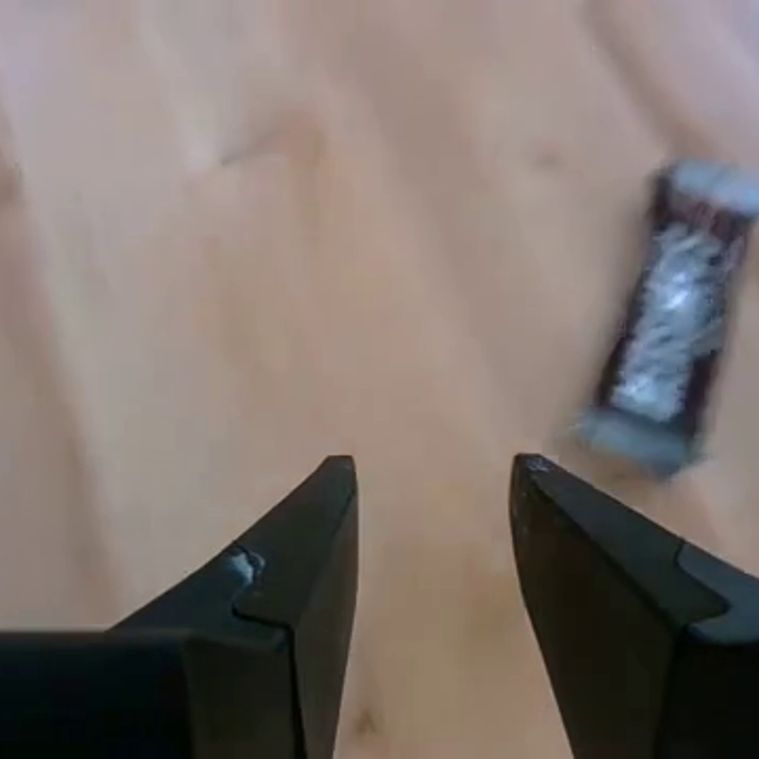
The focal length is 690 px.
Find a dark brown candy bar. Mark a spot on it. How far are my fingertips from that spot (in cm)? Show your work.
Where the fingertips would meet: at (451, 490), depth ≈ 10.9 cm
Dark brown candy bar: at (646, 414), depth ≈ 15.8 cm
Ahead = object depth - fingertip depth = 15.8 - 10.9 = 4.9 cm
Right of the fingertips ≈ 4.9 cm
Down from the fingertips ≈ -0.9 cm
Distance = √(ahead² + right² + down²) = √(4.9² + 4.9² + (-0.9)²) = 7.0 cm
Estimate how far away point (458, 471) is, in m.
0.165
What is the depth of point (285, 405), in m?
0.171
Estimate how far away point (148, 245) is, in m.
0.185
